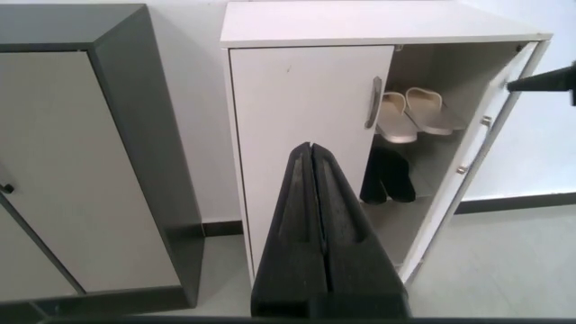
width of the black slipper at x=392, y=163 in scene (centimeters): 8.8
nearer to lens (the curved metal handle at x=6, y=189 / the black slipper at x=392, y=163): curved metal handle
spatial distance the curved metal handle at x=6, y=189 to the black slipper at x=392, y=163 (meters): 0.898
